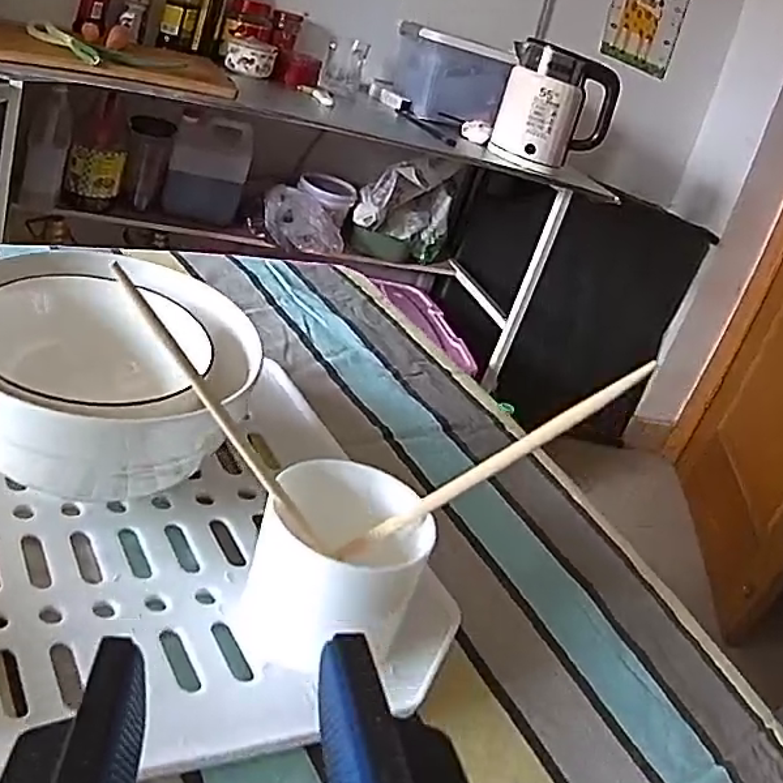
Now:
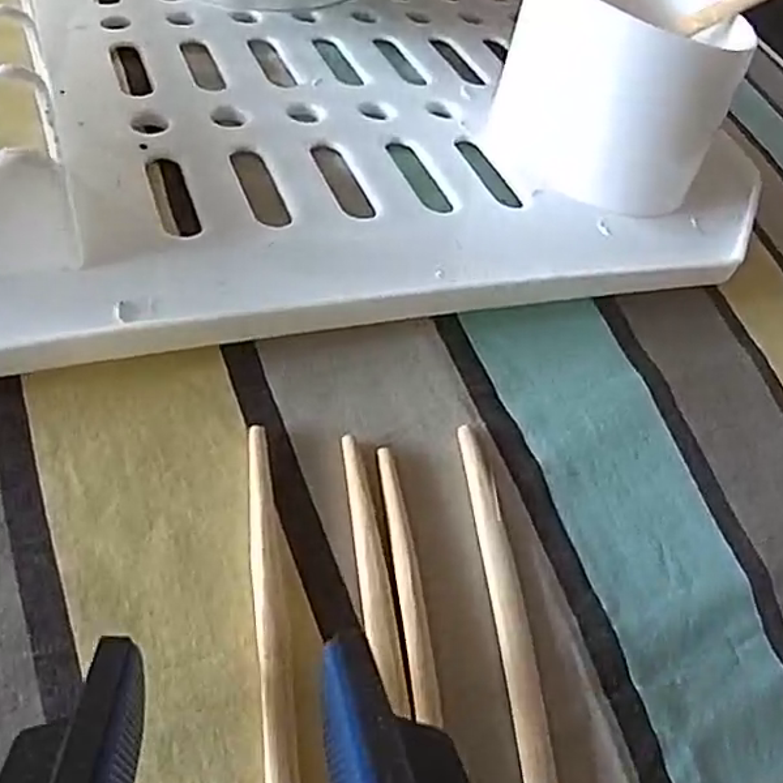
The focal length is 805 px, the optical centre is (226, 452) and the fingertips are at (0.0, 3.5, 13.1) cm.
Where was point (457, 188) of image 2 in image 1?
[205, 669]
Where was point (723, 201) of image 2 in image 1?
[422, 643]
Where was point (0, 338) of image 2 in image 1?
out of view
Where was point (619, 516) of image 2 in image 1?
out of view
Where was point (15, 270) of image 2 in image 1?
out of view
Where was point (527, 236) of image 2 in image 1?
[251, 708]
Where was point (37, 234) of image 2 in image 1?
out of view
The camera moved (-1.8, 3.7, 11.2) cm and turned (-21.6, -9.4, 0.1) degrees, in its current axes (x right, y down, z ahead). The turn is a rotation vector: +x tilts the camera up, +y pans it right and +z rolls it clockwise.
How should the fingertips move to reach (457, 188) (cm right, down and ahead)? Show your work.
Match in image 1: (205, 669)
Lens distortion: too large to triangulate
Estimated depth ≈ 20.3 cm
Right of the camera ≈ 6.3 cm
Down from the camera ≈ -7.1 cm
From the fingertips = (right, down, depth) - fingertips = (6.3, -7.1, 20.3) - (0.0, 3.5, 13.1) = (6.3, -10.6, 7.2) cm
Would closing now pinch that exact spot? no
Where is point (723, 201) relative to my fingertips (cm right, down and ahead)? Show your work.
Match in image 1: (422, 643)
Lens distortion: too large to triangulate
Estimated depth ≈ 20.7 cm
Right of the camera ≈ 15.5 cm
Down from the camera ≈ -7.8 cm
From the fingertips = (right, down, depth) - fingertips = (15.5, -7.8, 20.7) - (0.0, 3.5, 13.1) = (15.5, -11.3, 7.6) cm
Would closing now pinch that exact spot? no
